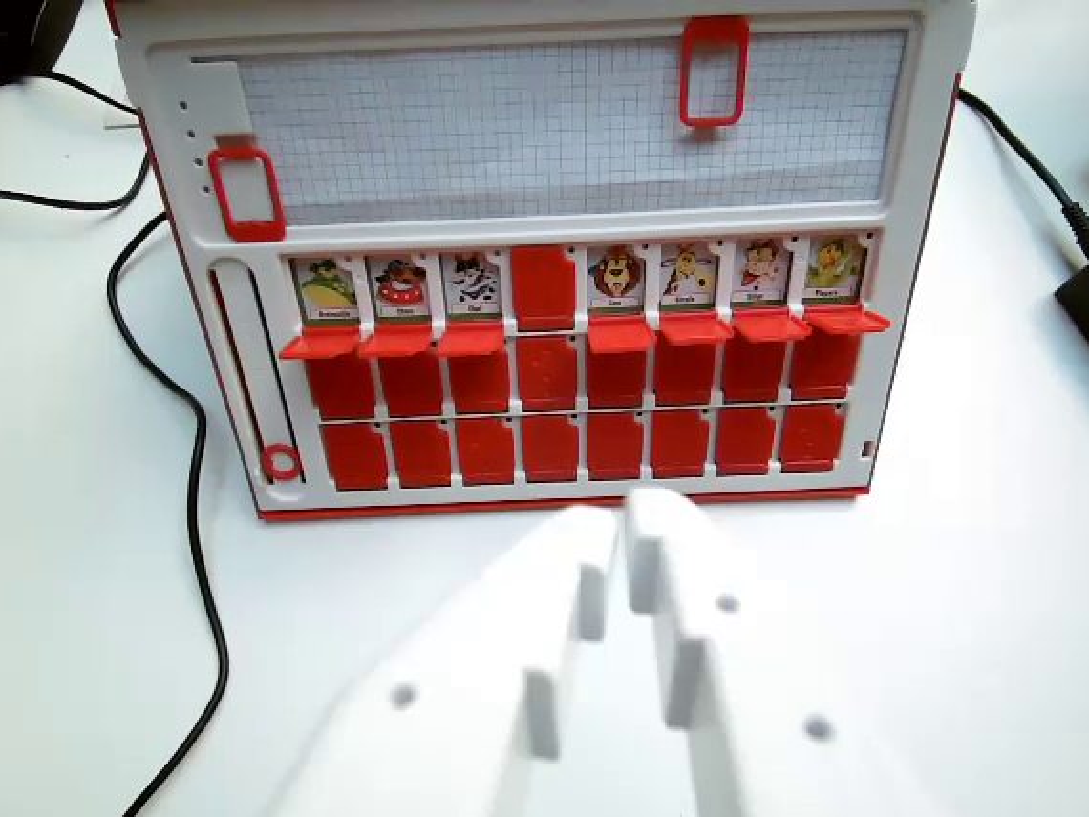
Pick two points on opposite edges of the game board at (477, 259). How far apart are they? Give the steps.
True size ≈ 29.9 cm
Edges: (184, 259), (918, 259)
Size in pixels = 918 − 184 = 734 px
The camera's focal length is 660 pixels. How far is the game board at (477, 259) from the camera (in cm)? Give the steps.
Depth = focal length × true size ÷ size in pixels = 660 × 29.9 ÷ 734 = 26.9 cm
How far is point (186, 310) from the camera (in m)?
0.373
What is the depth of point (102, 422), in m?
0.348
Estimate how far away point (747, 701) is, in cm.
6.1
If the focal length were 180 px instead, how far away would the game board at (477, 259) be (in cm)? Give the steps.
Depth = focal length × true size ÷ size in pixels = 180 × 29.9 ÷ 734 = 7.3 cm
